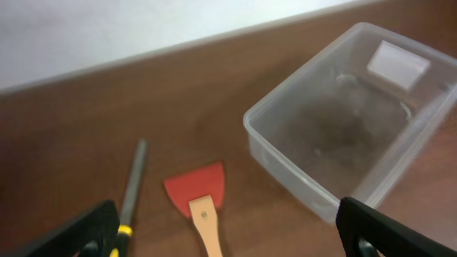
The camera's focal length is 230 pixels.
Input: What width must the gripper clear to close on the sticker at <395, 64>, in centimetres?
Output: about 5.9 centimetres
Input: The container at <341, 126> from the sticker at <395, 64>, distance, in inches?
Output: about 6.0 inches
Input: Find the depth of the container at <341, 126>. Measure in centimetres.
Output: about 41.6 centimetres
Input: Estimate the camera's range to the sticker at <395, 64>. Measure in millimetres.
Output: about 420 millimetres
